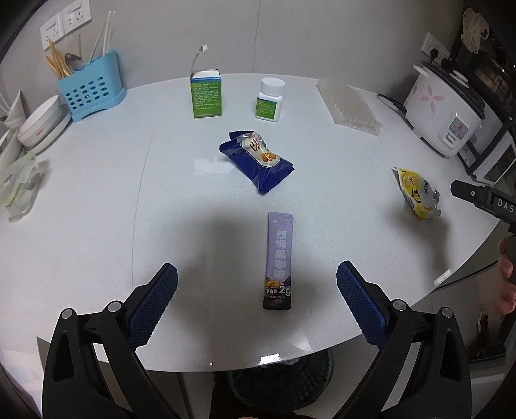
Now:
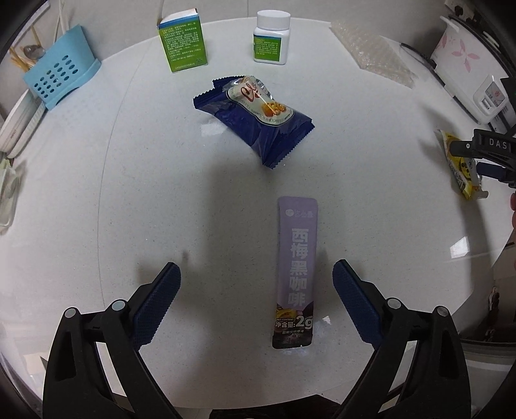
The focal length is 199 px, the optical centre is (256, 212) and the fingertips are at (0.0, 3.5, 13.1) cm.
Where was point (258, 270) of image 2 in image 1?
[254, 256]
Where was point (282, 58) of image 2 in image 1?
[276, 117]
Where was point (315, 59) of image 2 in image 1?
[300, 116]
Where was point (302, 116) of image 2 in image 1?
[286, 162]
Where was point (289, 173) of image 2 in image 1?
[275, 198]
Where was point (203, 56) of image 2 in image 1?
[219, 109]
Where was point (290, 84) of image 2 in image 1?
[280, 137]
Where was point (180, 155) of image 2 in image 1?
[204, 181]
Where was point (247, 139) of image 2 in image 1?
[249, 175]
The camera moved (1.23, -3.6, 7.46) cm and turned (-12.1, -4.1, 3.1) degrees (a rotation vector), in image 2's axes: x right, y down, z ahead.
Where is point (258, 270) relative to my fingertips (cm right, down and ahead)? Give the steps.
Same point in image 1: (254, 256)
Lens distortion: small
Corrected for the turn = (254, 256) rotated by (12.1, 4.1, -3.1) degrees = (269, 213)
Disparity in y = 213 − 270 = -57 px
Pixels from centre = 213 − 212 = 1 px
Depth = (focal length × move down − pixels from centre × move ahead) / disparity = (199 × (-3.6) − 1 × 7.46) / (-57) = (-716.4 − 7.46) / (-57) = -723.86 / (-57) = 12.7 cm
Right of the camera ≈ 0.2 cm
Down from the camera ≈ 3.9 cm
Offset = (right, down, depth) − fingertips = (0.2, 3.9, 12.7) − (0.0, 3.5, 13.1) = (0.2, 0.4, -0.4) cm
Between the fingers? yes
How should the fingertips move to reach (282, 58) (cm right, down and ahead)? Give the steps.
Same point in image 1: (276, 117)
Lens distortion: too large to triangulate
Estimated depth ≈ 17.9 cm
Right of the camera ≈ 3.1 cm
Down from the camera ≈ -17.8 cm
Offset = (right, down, depth) − fingertips = (3.1, -17.8, 17.9) − (0.0, 3.5, 13.1) = (3.1, -21.3, 4.8) cm
Between the fingers? no
